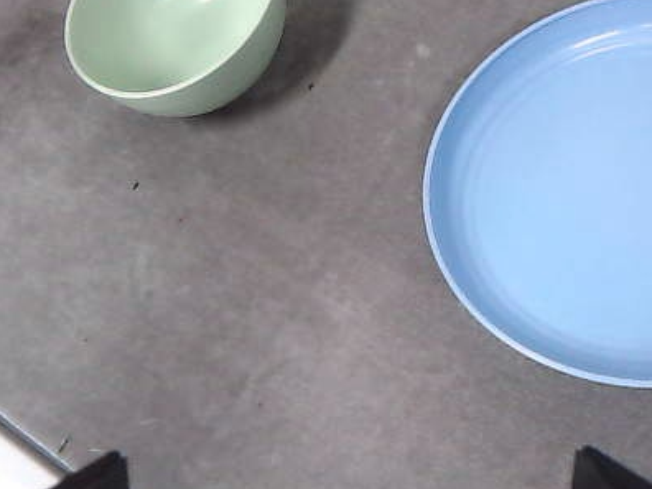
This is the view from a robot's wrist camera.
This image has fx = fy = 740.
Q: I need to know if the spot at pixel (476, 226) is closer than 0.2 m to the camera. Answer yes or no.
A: no
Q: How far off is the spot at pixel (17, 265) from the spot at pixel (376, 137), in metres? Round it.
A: 0.23
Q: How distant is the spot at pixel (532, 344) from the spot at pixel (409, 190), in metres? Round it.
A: 0.11
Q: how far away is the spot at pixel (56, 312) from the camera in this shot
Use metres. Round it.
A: 0.44
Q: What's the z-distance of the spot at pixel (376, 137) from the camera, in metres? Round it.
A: 0.42
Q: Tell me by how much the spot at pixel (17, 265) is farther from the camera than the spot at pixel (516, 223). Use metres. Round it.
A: 0.10
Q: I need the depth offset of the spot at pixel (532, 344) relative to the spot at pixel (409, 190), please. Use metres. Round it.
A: -0.07
